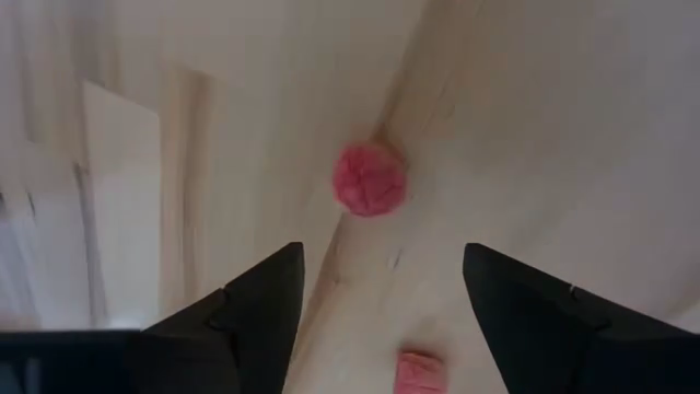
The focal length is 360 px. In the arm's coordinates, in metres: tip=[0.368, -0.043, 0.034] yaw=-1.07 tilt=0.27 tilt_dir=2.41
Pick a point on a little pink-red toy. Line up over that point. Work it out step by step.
Little pink-red toy: at (370, 171)
Spot straight below the gripper: (404, 201)
Offset right in the picture ~ -0.012 m
Offset up in the picture ~ 0.018 m
Picture right, in the arm's axes = (cos(yaw), sin(yaw)) = (cos(-1.07), sin(-1.07)) = (0.480, -0.877)
Picture up, in the arm's axes = (-sin(yaw), cos(yaw)) = (0.877, 0.480)
Move = offset right * picture right + offset up * picture up = -0.012 * (0.480, -0.877) + 0.018 * (0.877, 0.480) = (0.010, 0.019) m
New position = tip + move = (0.368, -0.043) + (0.010, 0.019) = (0.378, -0.024) m
Distance to move = sqrt(0.010**2 + 0.019**2) = 0.021 m
Lined up before the move (within 0.02 m)? 0.021 >= 0.02, so no
